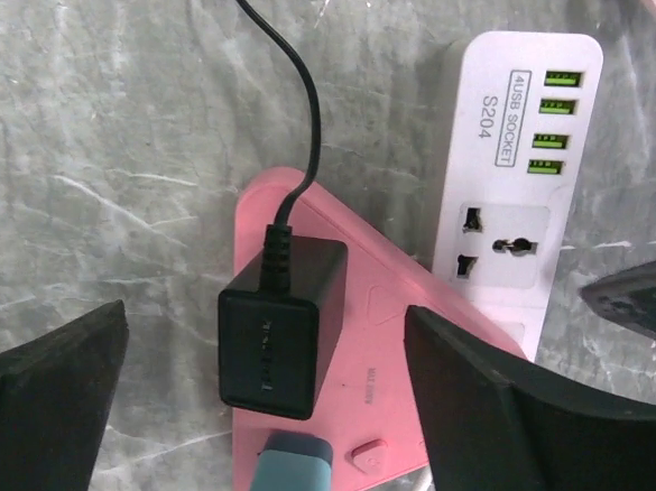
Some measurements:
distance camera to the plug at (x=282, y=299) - 12 cm
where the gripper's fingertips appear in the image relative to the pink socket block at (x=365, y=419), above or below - above
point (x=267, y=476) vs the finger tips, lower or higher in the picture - lower
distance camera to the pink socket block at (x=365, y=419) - 19 cm
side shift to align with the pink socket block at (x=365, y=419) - 4 cm to the right
